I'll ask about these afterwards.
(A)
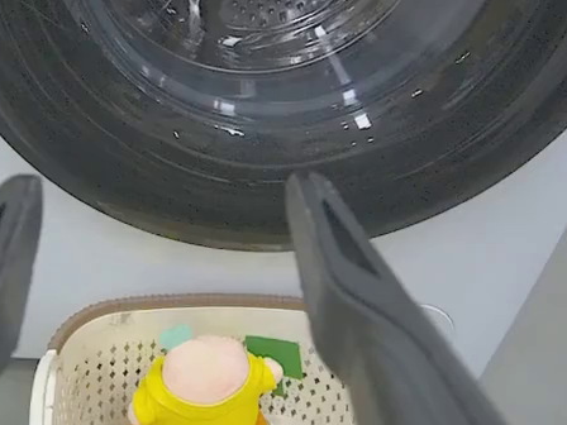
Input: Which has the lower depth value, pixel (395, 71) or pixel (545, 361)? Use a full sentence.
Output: Of pixel (545, 361) and pixel (395, 71), the one nearer the lens is pixel (395, 71).
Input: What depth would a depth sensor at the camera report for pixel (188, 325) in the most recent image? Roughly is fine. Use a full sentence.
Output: The distance from the camera to pixel (188, 325) in the most recent image is 59 cm.
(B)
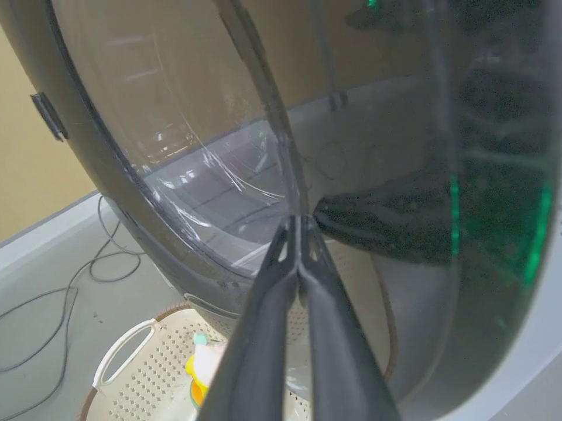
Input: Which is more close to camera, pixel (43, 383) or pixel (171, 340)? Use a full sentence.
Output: Between pixel (43, 383) and pixel (171, 340), the one closer to the camera is pixel (171, 340).
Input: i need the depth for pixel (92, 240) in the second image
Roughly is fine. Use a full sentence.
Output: The distance from the camera to pixel (92, 240) in the second image comes out to 95 cm.
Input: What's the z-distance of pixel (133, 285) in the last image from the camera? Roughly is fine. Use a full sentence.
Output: Pixel (133, 285) in the last image lies at roughly 77 cm from the camera.
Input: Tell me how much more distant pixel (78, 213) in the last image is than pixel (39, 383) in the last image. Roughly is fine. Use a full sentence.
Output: Pixel (78, 213) in the last image is more remote from the camera than pixel (39, 383) in the last image by 44 cm.
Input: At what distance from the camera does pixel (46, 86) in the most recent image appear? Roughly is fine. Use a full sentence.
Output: Looking through the camera, pixel (46, 86) in the most recent image is about 32 cm away.
